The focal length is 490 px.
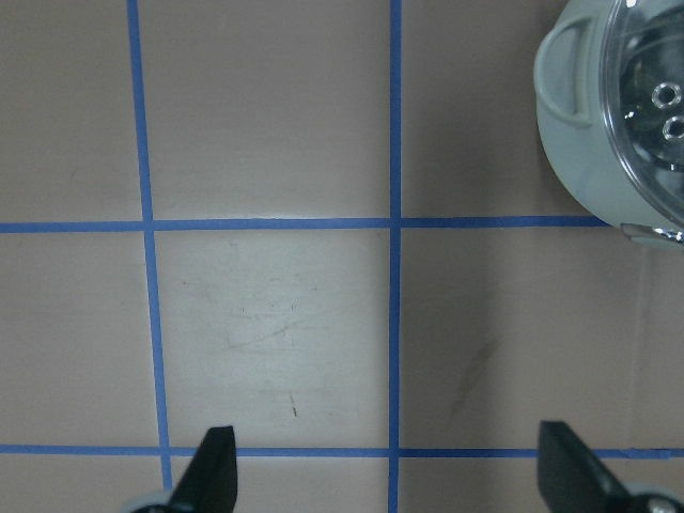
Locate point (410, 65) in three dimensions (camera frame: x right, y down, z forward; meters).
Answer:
(0.058, -0.172, 0.448)

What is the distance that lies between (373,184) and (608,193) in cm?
19.8

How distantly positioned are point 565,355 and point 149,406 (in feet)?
1.396

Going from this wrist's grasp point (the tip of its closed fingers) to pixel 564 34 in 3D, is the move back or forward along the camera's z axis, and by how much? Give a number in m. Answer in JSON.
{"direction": "forward", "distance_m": 0.173}

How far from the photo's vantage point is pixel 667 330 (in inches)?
18.86

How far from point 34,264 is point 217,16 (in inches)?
11.83

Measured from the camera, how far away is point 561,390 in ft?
1.617

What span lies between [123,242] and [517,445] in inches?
17.51

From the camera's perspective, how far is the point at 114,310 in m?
0.496

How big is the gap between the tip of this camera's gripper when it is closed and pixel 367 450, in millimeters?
379

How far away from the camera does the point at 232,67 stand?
0.453m

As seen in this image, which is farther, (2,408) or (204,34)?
(2,408)

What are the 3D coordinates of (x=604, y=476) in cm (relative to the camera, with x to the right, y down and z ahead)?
(5.9, 5.1, 11.3)

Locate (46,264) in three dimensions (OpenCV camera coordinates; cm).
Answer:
(-29.9, 0.9, 49.1)

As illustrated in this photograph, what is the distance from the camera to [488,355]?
0.490 meters

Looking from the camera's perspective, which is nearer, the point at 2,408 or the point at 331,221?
the point at 331,221

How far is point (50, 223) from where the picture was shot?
484 mm

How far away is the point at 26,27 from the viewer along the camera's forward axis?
0.454 metres

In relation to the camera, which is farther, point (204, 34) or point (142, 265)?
point (142, 265)

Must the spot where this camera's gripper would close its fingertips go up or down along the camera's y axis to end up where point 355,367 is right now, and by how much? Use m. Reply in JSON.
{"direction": "down", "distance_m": 0.054}

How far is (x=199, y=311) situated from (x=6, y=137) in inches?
9.72

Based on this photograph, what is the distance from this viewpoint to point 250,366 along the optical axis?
50.0cm

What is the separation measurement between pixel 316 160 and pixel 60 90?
25.0 centimetres

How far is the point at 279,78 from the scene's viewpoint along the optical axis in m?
0.453

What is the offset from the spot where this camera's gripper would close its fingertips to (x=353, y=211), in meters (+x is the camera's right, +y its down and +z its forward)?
(-0.006, -0.101, 0.311)
